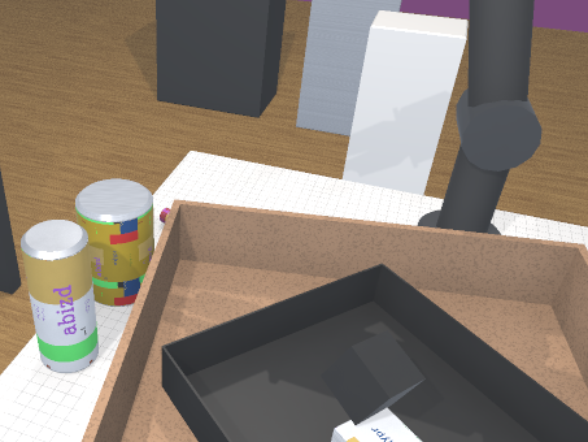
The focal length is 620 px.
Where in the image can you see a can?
(117, 237)

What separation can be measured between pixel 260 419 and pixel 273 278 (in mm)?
189

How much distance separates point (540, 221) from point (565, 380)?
10.91 inches

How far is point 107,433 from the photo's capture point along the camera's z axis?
41.8 cm

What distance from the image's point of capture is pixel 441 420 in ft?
1.740

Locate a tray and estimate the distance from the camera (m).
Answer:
(447, 411), 0.539 m

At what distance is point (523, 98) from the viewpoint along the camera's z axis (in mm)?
625

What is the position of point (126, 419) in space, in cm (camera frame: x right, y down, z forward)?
(-13.4, 16.0, 47.9)

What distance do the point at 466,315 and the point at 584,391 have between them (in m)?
0.118

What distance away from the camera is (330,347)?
22.97 inches

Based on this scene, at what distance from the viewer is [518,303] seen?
67.8 centimetres

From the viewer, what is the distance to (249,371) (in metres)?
0.545

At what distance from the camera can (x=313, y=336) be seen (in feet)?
1.947

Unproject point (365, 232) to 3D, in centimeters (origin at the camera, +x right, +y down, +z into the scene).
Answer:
(6.9, 1.2, 64.2)

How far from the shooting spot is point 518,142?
0.626 metres
